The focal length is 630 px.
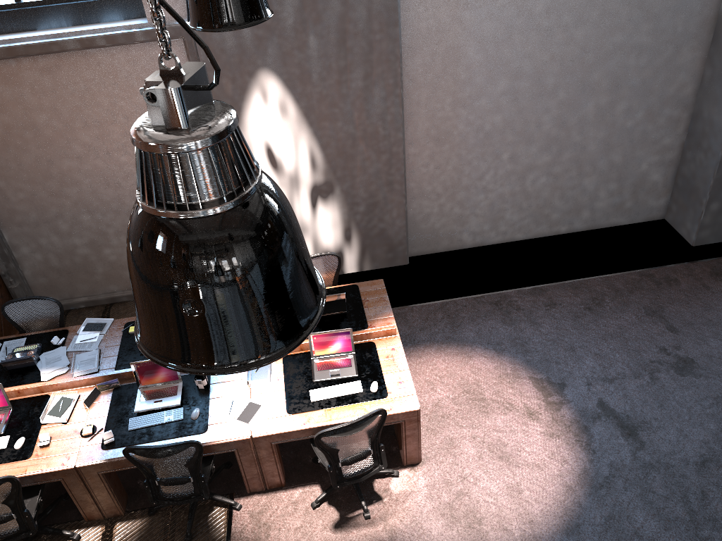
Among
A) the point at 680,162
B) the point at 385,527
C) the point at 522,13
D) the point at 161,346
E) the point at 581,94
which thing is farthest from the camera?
the point at 680,162

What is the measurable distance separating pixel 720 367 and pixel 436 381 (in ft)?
9.07

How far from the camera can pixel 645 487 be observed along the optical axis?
16.9 ft

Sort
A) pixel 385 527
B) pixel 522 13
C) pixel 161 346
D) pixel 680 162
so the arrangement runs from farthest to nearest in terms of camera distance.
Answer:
pixel 680 162
pixel 522 13
pixel 385 527
pixel 161 346

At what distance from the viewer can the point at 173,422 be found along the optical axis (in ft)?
16.8

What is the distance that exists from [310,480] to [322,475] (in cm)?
11

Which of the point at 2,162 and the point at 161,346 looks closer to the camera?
the point at 161,346

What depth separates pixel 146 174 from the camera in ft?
3.87

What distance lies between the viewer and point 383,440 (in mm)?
5718

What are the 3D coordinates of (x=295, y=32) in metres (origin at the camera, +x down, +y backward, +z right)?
(-2.21, -5.78, -0.60)

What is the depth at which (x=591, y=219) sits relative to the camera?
316 inches

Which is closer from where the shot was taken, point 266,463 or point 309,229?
point 266,463

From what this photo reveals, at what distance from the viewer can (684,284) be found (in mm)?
7098

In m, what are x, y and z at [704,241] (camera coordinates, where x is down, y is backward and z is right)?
(-0.35, -7.68, 4.22)

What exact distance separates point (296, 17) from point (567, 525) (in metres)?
4.92

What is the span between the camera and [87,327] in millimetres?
6128

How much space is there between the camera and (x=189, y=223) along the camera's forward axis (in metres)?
1.19

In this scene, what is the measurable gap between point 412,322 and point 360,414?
205 centimetres

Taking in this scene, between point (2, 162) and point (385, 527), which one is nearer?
point (385, 527)

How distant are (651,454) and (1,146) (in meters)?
6.84

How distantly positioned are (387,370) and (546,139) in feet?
11.7

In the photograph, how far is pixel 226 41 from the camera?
226 inches

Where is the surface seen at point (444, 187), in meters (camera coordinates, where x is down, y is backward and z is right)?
(-0.98, -7.41, 0.99)
